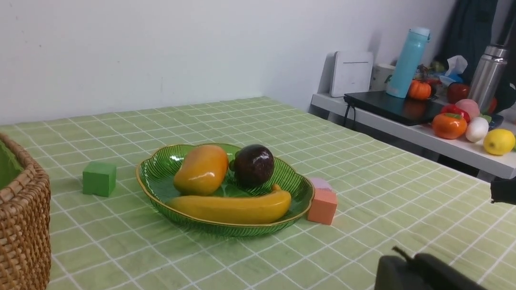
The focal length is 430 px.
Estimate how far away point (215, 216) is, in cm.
54.5
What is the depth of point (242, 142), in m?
0.888
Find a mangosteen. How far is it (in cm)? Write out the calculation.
Location: (252, 165)
Edge pixels: (234, 175), (272, 156)
Span in pixels = sqrt((272 - 234)^2 + (175 - 156)^2) = 42 px
Actual span ≈ 6.3 cm
Distance = focal length * actual span / span in pixels = 430 * 6.3 / 42 = 64.5 cm
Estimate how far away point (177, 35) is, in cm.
92.4
